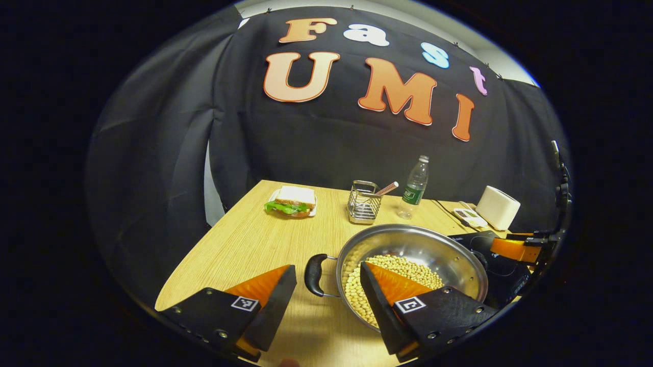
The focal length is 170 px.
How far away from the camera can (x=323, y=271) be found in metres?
0.255

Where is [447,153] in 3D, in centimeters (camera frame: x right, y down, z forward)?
(62.7, -19.2, 65.3)

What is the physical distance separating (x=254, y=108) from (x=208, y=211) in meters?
0.615

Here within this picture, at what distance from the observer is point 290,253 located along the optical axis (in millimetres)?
287

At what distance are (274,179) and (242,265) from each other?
57.6cm

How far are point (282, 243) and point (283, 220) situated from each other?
0.090m

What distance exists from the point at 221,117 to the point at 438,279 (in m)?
0.961

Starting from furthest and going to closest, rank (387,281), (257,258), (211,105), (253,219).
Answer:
(211,105) → (253,219) → (257,258) → (387,281)

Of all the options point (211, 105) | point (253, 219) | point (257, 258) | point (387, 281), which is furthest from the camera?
point (211, 105)

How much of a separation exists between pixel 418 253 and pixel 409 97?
0.693 metres

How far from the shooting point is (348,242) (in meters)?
0.238

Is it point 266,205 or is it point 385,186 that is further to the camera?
point 385,186

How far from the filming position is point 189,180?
52.2cm

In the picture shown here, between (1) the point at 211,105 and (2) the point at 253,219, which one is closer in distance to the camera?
(2) the point at 253,219

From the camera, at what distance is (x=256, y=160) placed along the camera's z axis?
716 millimetres

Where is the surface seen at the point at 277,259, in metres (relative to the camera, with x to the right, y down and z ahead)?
(-0.089, 0.153, 0.265)

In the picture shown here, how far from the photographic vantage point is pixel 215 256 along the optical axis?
0.226 m

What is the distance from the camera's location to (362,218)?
428mm

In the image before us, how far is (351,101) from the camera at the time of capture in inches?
22.92

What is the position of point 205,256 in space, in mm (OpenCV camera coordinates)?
(-222, 147, 213)

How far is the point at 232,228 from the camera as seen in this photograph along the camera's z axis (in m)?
0.314

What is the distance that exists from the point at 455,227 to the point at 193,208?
42.57 inches
